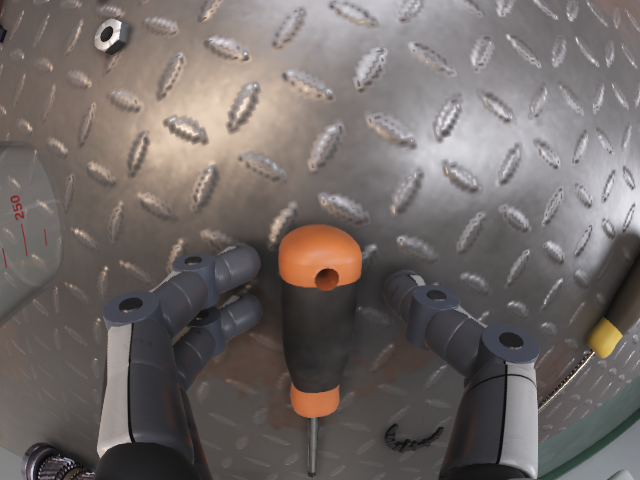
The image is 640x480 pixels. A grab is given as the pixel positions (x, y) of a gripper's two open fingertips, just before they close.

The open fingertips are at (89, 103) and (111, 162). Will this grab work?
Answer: No

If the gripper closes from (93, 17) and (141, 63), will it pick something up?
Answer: Yes

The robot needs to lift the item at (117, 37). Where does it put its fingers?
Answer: [[95, 72], [134, 4]]

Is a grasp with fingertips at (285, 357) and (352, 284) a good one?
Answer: No

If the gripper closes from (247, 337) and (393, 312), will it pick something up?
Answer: Yes

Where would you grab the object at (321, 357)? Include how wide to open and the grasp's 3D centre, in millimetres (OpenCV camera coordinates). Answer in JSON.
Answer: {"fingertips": [[261, 322], [371, 324]], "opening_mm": 53, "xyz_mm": [-2, 40, 138]}

